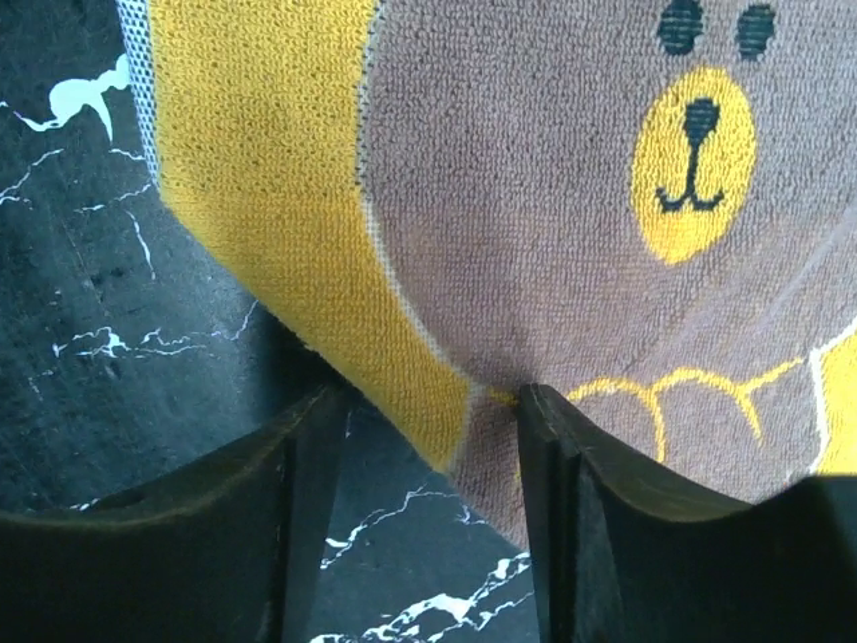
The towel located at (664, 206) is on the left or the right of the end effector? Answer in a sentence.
To center on the towel, the arm must translate right.
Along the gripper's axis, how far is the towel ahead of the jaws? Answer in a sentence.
The approach-axis offset between the TCP and the towel is 3.0 centimeters.
